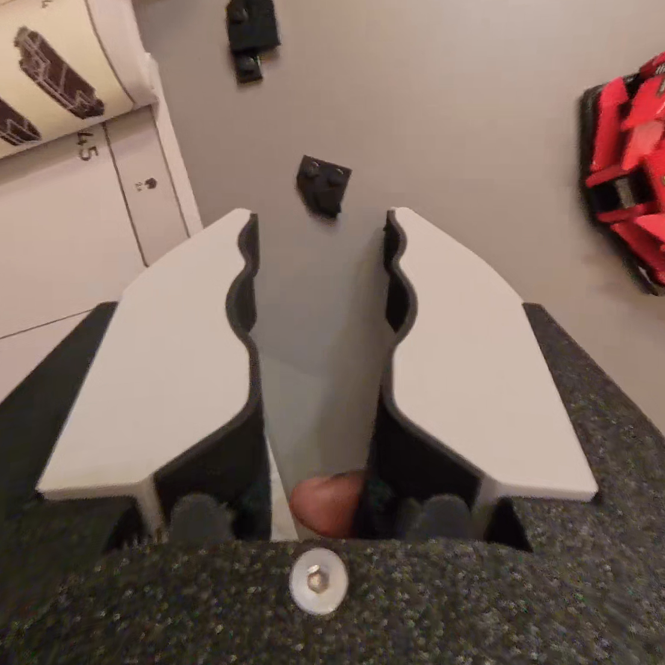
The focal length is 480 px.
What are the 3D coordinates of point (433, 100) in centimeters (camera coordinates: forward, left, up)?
(14.0, -3.1, 7.3)

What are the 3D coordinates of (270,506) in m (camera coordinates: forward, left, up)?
(0.166, 0.020, -0.052)

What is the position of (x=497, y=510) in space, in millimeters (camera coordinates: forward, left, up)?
(69, -21, -22)

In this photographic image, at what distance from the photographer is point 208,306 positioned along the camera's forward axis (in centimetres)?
9.2

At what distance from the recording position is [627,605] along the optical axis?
5.8 centimetres

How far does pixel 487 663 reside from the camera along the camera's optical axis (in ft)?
0.17

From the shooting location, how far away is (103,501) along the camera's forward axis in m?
0.07

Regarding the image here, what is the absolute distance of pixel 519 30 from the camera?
0.13 metres

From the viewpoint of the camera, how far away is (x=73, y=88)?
0.13 m

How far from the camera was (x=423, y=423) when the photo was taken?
7.4 cm

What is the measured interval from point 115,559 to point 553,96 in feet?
0.51

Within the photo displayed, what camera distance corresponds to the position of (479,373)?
0.08 m

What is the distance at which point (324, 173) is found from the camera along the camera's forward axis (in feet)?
0.47
